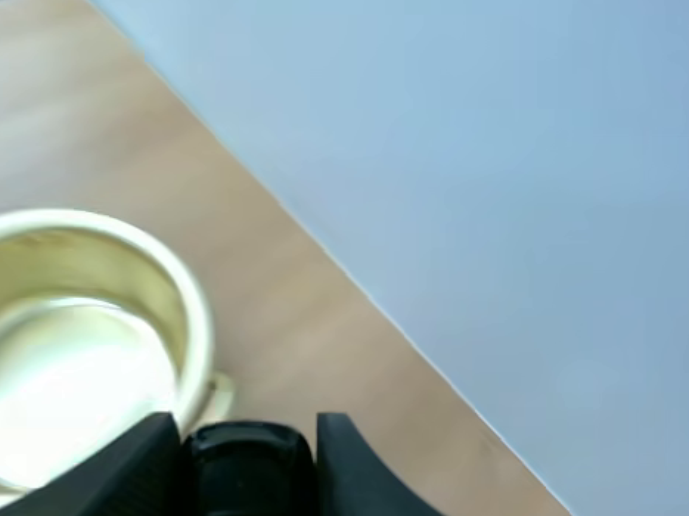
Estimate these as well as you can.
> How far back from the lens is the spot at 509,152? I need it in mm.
~266 mm.
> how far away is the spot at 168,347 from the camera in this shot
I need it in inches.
~12.2 in.
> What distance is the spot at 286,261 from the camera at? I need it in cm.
~41.4 cm.
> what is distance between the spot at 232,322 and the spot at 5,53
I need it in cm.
~31.1 cm.
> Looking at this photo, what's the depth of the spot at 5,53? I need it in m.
~0.466 m.
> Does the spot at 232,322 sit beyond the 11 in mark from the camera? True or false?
True.
